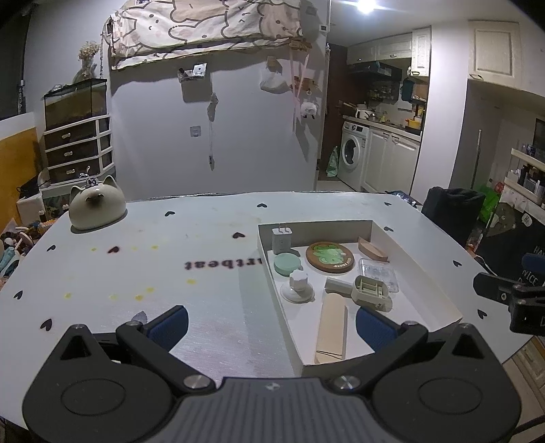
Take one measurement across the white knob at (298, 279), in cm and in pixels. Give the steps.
Actual size ≈ 3.4 cm
Edge pixels: (298, 269), (298, 291)
Size in the image = 291 - 269 = 22 px
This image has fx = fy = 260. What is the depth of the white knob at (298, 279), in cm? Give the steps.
Distance = focal length × actual size / size in the image = 260 × 3.4 / 22 = 40.2 cm
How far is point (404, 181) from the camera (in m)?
2.042
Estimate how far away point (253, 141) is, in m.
1.238
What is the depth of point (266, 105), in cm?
114.0
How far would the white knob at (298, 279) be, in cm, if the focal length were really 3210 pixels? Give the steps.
Distance = focal length × actual size / size in the image = 3210 × 3.4 / 22 = 496.1 cm
